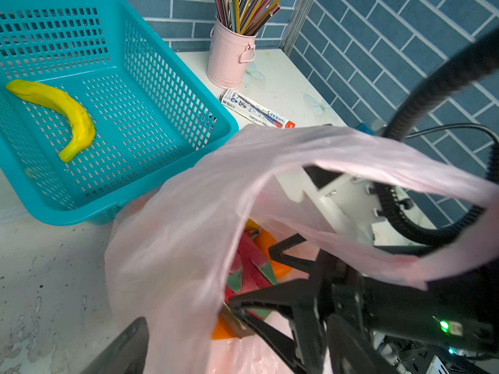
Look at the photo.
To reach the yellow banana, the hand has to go left.
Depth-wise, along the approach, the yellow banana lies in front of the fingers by 30.5 centimetres.
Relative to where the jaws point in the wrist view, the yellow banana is 8.4 centimetres up.
